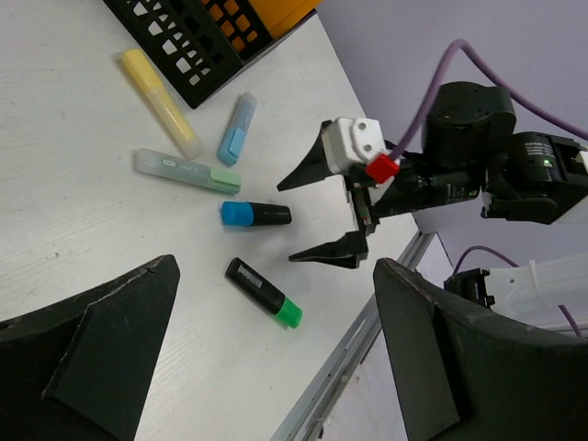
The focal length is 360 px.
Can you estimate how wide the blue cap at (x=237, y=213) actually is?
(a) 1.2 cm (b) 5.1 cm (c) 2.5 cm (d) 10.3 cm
c
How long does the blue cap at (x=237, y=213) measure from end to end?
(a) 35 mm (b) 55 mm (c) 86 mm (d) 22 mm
a
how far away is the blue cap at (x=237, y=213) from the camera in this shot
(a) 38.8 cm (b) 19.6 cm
a
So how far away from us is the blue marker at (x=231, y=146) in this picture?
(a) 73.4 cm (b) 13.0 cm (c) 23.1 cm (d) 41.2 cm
d
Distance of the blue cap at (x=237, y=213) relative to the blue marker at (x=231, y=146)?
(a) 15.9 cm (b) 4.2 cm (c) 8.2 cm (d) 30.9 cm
c
